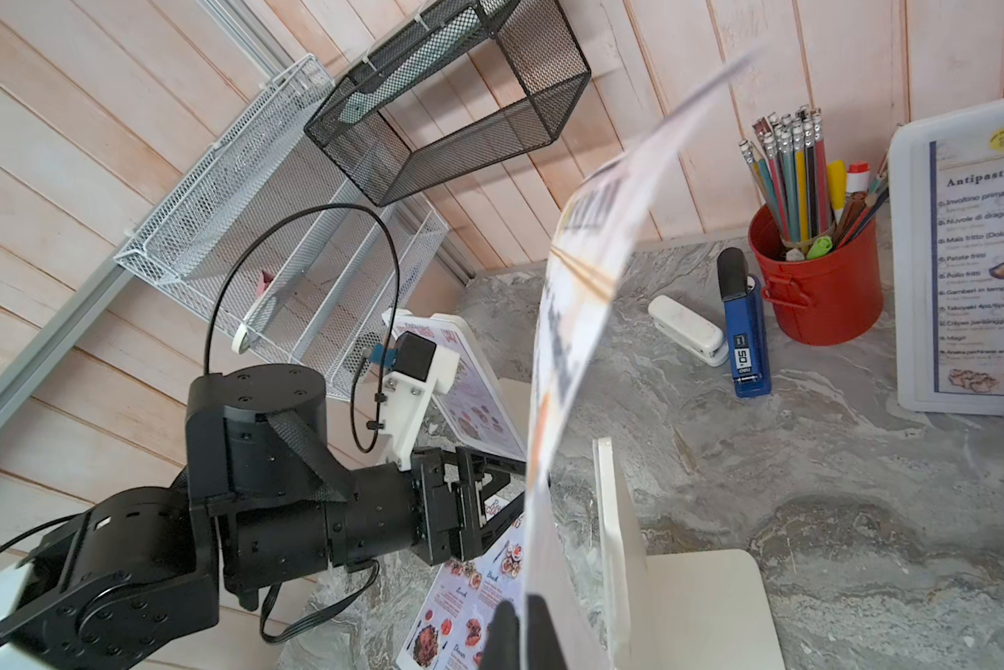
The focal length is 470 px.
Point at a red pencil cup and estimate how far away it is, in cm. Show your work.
Location: (815, 288)
Edge pixels: (762, 279), (879, 268)
Span in pixels = √((879 − 762)² + (279 − 268)²) = 118 px
True span ≈ 9.9 cm
Depth = focal length × true span / span in pixels = 470 × 9.9 / 118 = 39.4 cm
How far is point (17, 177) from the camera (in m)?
0.538
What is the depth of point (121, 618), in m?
0.227
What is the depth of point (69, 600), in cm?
21.7
